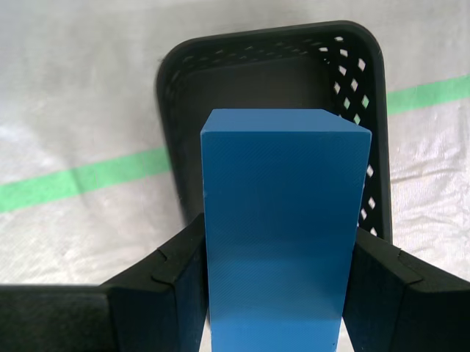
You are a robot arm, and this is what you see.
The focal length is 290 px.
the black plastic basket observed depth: 212 mm
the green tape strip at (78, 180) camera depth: 209 mm
